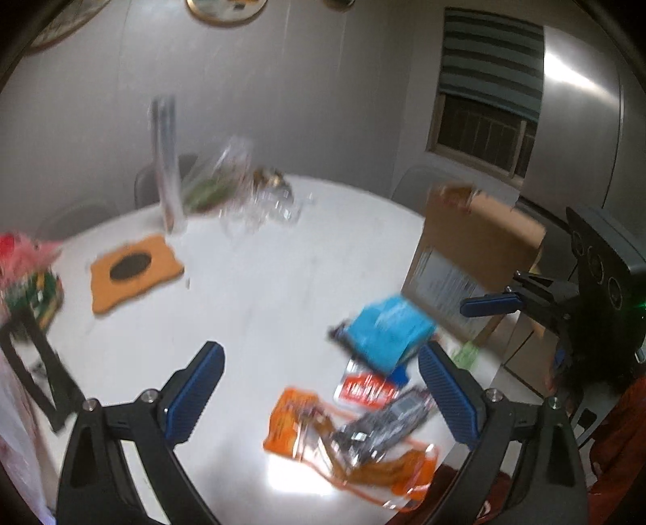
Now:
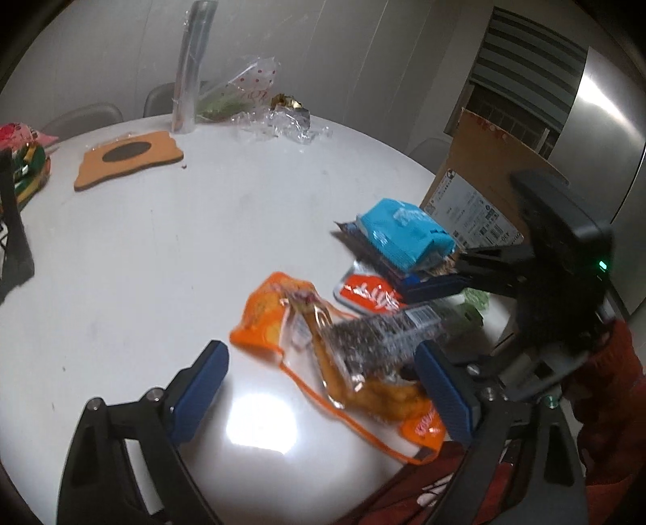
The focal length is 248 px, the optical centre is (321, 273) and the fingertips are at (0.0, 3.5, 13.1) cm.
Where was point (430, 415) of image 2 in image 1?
[416, 476]
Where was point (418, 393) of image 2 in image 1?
[402, 465]
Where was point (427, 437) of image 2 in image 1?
[412, 493]
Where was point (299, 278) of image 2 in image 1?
[306, 388]
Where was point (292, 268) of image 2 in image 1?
[299, 379]
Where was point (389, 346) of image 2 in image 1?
[377, 439]
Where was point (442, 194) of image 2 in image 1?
[423, 269]
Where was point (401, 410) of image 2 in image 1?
[390, 478]
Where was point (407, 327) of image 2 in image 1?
[392, 419]
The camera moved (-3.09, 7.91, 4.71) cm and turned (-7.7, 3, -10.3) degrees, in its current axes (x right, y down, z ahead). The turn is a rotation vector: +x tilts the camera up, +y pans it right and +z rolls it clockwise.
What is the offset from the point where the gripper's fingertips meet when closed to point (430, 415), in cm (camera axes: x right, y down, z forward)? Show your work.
Match in image 1: (416, 476)
Lens distortion: noticeable, but triangulation still works here
Corrected for the turn = (416, 476) rotated by (7.7, -3, 10.3) degrees = (363, 434)
Disparity in x = 363 - 430 = -67 px
Pixels from centre = 363 - 321 = 42 px
Depth = (focal length * move right - pixels from centre * move ahead) / disparity = (248 * (-3.09) - 42 * 4.71) / (-67) = (-766.32 - 197.82) / (-67) = -964.14 / (-67) = 14.4 cm
Right of the camera: about 7.8 cm
Down from the camera: about 10.2 cm
From the fingertips = (right, down, depth) - fingertips = (7.8, 10.2, 14.4) - (0.0, 3.5, 13.1) = (7.8, 6.7, 1.3) cm
Between the fingers? no
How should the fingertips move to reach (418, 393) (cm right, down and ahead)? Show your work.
Match in image 1: (402, 465)
Lens distortion: noticeable, but triangulation still works here
Corrected for the turn = (402, 465) rotated by (7.7, -3, 10.3) degrees = (352, 424)
Disparity in x = 352 - 418 = -66 px
Pixels from centre = 352 - 321 = 31 px
Depth = (focal length * move right - pixels from centre * move ahead) / disparity = (248 * (-3.09) - 31 * 4.71) / (-66) = (-766.32 - 146.01) / (-66) = -912.33 / (-66) = 13.8 cm
Right of the camera: about 6.3 cm
Down from the camera: about 7.8 cm
From the fingertips = (right, down, depth) - fingertips = (6.3, 7.8, 13.8) - (0.0, 3.5, 13.1) = (6.3, 4.3, 0.7) cm
Between the fingers? no
